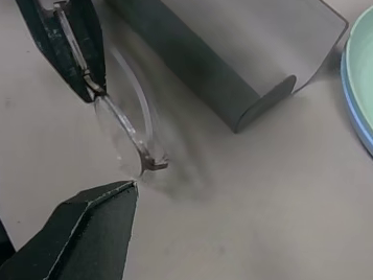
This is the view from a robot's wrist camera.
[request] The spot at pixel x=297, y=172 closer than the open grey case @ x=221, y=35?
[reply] Yes
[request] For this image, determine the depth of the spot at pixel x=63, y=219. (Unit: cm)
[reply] 7.7 cm
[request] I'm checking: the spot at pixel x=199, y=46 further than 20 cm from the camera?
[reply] Yes
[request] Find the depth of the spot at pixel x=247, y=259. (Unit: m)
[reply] 0.218 m
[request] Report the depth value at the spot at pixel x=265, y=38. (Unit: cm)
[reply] 28.9 cm
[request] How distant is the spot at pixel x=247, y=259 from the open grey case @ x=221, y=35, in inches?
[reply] 6.0 in
